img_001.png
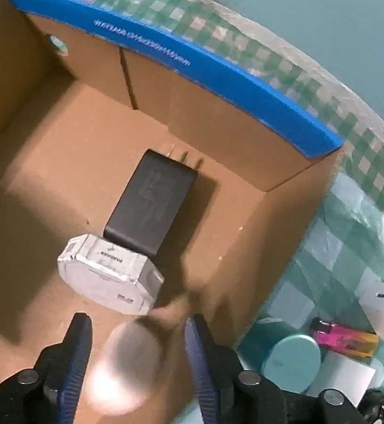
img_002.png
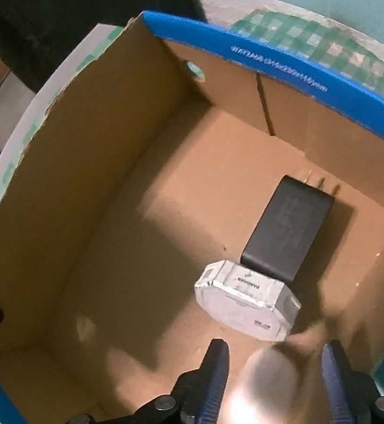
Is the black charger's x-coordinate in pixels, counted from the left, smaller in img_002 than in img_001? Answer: No
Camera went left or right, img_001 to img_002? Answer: Left
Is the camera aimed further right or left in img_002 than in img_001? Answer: Left
